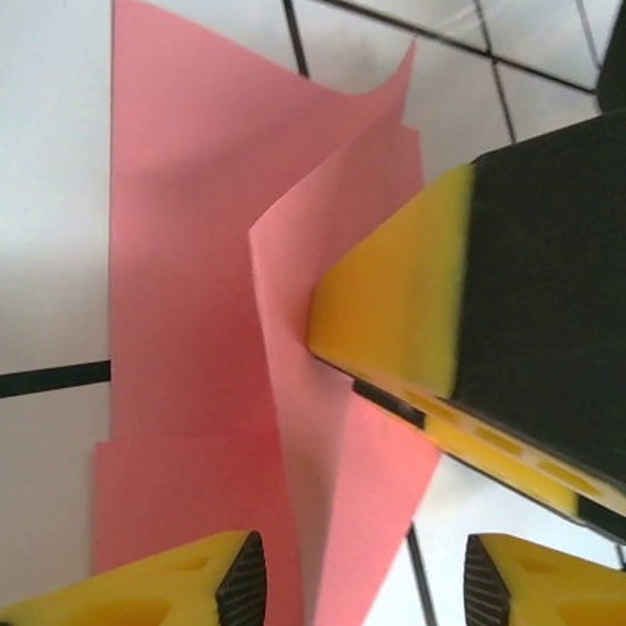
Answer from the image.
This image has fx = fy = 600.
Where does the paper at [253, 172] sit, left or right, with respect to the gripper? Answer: left
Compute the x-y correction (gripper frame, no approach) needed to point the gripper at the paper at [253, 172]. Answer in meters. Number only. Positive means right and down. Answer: -0.027, -0.045
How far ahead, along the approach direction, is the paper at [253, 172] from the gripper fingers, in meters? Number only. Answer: 0.079
